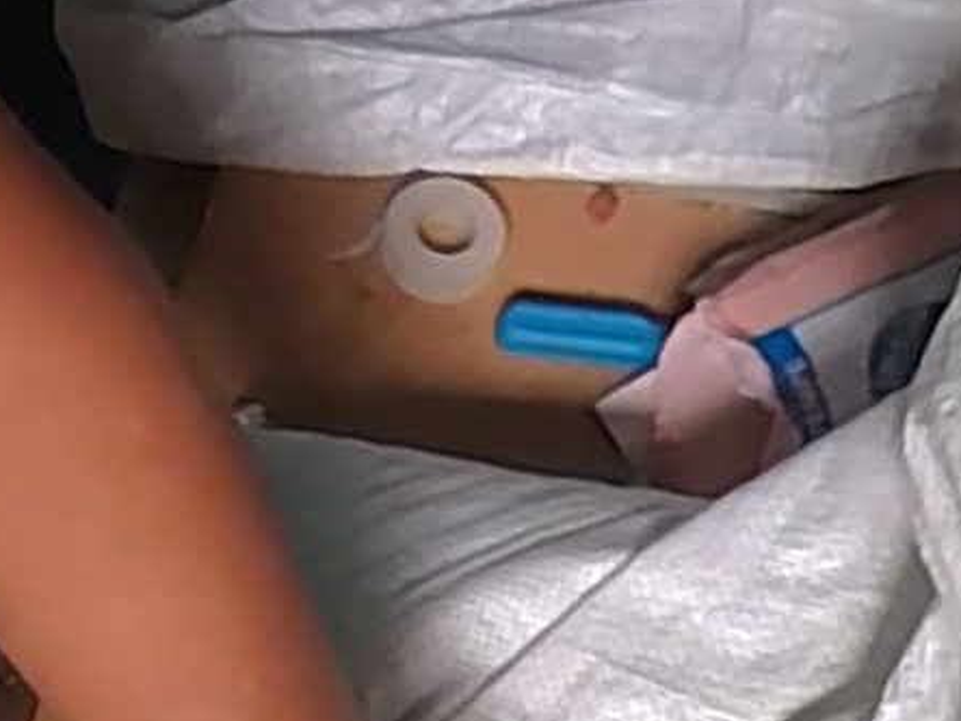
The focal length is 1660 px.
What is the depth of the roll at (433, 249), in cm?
70.2
